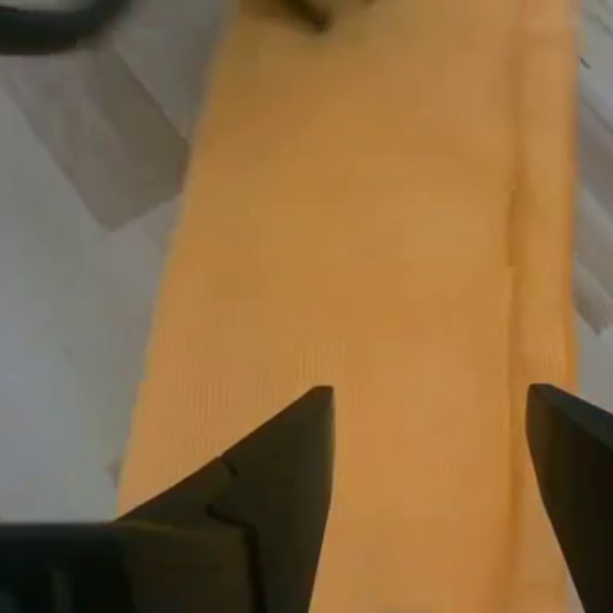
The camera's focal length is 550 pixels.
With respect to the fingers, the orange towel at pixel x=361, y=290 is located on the left.
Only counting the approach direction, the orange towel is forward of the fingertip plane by 11 centimeters.
